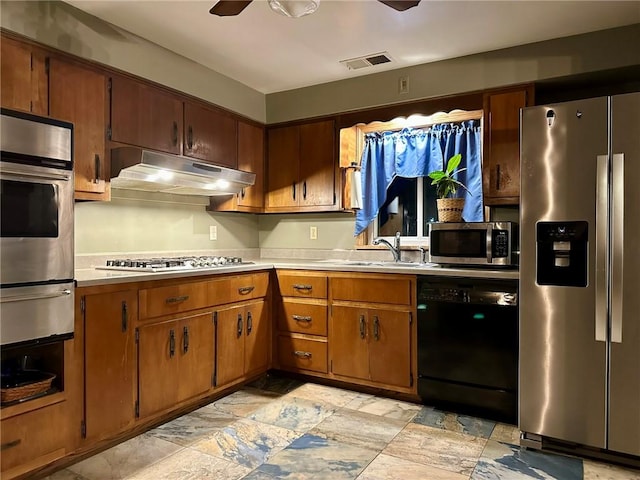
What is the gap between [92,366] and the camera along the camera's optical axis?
220 centimetres

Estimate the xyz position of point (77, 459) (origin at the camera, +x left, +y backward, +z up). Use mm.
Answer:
(1185, -2201, -1072)

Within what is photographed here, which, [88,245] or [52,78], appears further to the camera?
[88,245]

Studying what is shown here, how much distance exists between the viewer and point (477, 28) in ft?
8.93

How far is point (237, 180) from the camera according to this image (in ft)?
11.3

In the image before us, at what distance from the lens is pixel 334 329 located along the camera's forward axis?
324cm

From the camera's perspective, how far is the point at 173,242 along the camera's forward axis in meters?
3.43

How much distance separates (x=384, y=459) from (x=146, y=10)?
2715 millimetres

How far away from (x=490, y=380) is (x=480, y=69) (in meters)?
2.05

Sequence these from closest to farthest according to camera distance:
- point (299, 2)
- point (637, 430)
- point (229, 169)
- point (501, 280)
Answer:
point (299, 2), point (637, 430), point (501, 280), point (229, 169)

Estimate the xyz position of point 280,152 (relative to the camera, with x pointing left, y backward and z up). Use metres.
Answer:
(0.35, -4.00, 0.78)

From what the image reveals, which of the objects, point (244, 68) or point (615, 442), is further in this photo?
point (244, 68)

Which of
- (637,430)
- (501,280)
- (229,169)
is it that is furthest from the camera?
(229,169)

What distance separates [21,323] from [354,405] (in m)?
1.98

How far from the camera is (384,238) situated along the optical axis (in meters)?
3.78

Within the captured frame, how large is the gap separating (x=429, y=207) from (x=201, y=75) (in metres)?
2.03

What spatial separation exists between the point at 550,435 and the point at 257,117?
313cm

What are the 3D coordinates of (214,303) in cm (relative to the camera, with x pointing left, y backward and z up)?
(68, -292, -41)

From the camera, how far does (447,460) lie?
2.24 m

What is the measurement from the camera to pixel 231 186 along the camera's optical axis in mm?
3508

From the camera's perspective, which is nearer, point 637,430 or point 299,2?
point 299,2

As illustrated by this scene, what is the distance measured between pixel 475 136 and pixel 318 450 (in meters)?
2.40

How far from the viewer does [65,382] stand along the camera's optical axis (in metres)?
2.09
